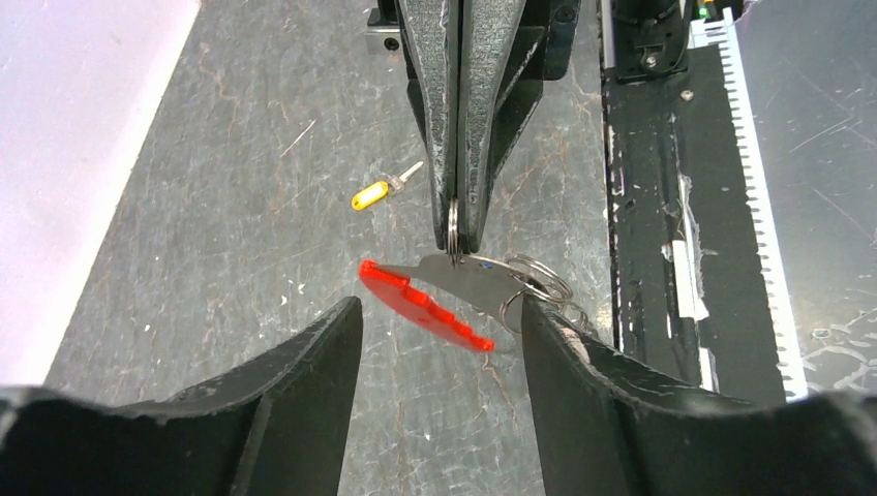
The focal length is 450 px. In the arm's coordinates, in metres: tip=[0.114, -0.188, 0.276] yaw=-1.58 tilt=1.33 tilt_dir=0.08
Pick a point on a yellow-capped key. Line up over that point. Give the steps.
Yellow-capped key: at (370, 195)
Where the gripper would land: (547, 394)
Gap right in the image ≈ -0.178 m
Gap up in the image ≈ 0.227 m
Image right, in the arm's axes = (cos(yaw), sin(yaw)) = (cos(-1.58), sin(-1.58)) = (-0.009, -1.000)
Image up, in the arm's axes = (-sin(yaw), cos(yaw)) = (1.000, -0.009)
Move = gap right * image right + gap up * image up = -0.178 * (-0.009, -1.000) + 0.227 * (1.000, -0.009) = (0.229, 0.176) m
Target = tip + move = (0.114, -0.188) + (0.229, 0.176) = (0.343, -0.012) m
Length of the move = sqrt(0.229^2 + 0.176^2) = 0.289 m
Lined up before the move (within 0.02 m)? 0.289 >= 0.02, so no
